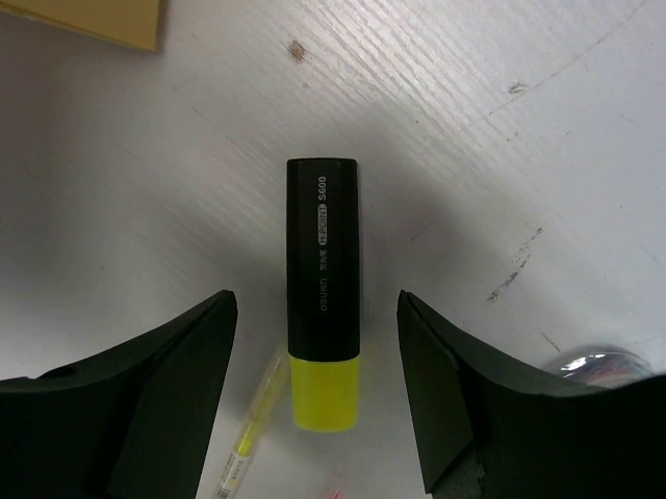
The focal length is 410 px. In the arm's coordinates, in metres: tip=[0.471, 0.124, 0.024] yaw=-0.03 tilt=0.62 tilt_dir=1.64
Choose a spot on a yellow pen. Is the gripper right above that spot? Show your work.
Yellow pen: at (266, 395)
Where the gripper would land: (316, 300)
Gap right in the picture ~ -0.024 m
Gap up in the picture ~ -0.050 m
Picture right, in the arm's axes = (cos(yaw), sin(yaw)) = (cos(-0.03), sin(-0.03)) = (1.000, -0.030)
Picture up, in the arm's axes = (-sin(yaw), cos(yaw)) = (0.030, 1.000)
Move = gap right * picture right + gap up * picture up = -0.024 * (1.000, -0.030) + (-0.050) * (0.030, 1.000) = (-0.026, -0.049) m
Target = tip + move = (0.471, 0.124) + (-0.026, -0.049) = (0.445, 0.075) m
Length of the move = sqrt((-0.026)**2 + (-0.049)**2) = 0.055 m
Lined up (within 0.02 m)? 0.055 >= 0.02, so no
